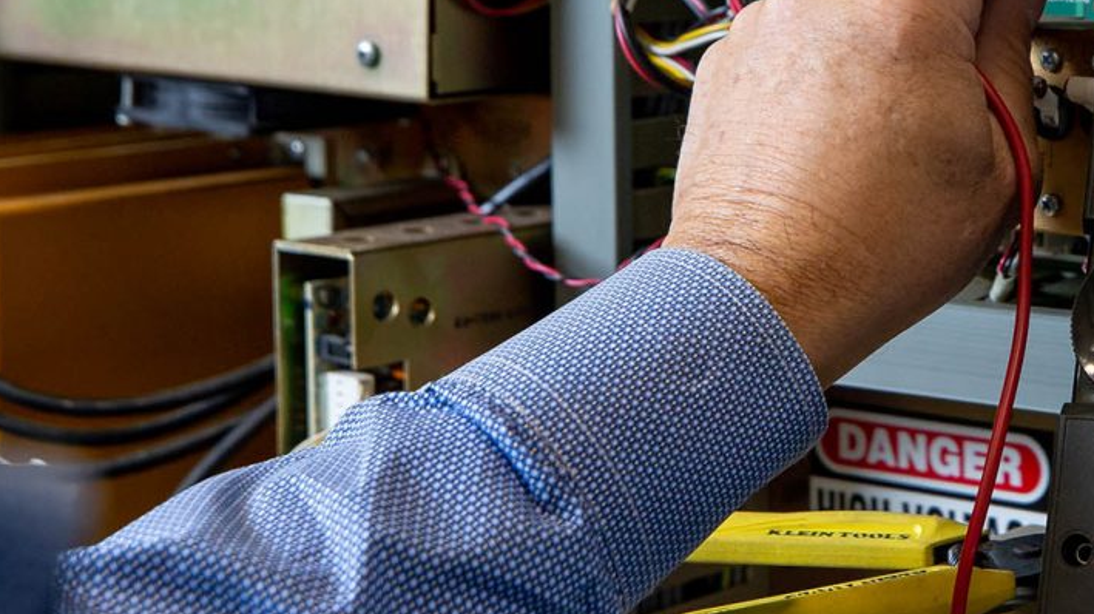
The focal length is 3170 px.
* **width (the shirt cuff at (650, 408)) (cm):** 7.4
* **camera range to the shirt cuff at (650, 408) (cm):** 77.9
